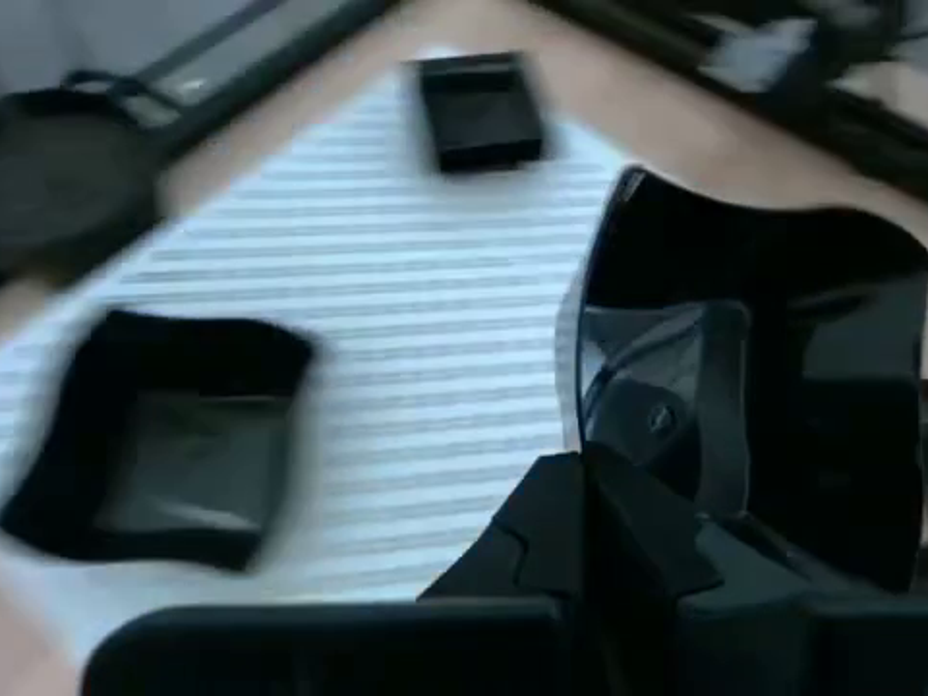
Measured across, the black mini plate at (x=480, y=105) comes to 5.7 cm.
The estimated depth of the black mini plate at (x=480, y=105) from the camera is 31.5 cm.
